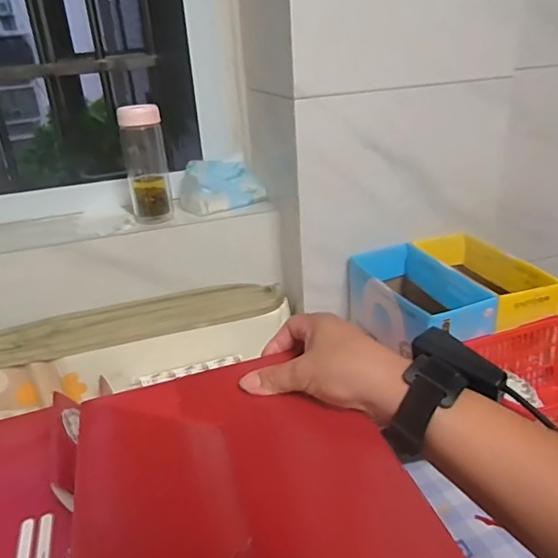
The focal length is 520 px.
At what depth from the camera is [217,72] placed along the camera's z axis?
0.907 meters

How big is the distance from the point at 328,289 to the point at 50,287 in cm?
46.0

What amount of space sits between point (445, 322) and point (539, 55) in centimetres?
68.3

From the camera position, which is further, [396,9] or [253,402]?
[396,9]

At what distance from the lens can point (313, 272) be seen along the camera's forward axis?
0.850 meters

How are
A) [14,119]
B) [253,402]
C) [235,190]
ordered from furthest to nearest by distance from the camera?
[14,119] → [235,190] → [253,402]

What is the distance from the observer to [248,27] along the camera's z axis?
0.868m

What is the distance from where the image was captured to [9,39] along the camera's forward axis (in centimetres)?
105.0

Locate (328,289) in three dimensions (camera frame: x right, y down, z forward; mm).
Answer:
(82, 18, 869)

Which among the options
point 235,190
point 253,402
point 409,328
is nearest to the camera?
point 253,402

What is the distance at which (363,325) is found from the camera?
849 mm

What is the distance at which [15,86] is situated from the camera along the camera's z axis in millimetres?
1075

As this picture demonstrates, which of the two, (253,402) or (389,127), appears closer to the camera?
(253,402)

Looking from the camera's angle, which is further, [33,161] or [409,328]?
[33,161]

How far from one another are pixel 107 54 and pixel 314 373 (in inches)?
40.20

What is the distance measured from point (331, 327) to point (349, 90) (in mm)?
474

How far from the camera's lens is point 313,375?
1.218 feet

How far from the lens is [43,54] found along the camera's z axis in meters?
1.095

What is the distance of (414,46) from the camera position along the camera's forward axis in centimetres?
75.5

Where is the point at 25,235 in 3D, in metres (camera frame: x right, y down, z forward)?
(-0.413, -0.070, 0.845)

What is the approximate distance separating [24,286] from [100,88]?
1.724 ft

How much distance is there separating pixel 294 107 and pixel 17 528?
621 mm

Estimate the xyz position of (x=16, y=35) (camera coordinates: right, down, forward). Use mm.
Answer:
(-537, -498, 1062)
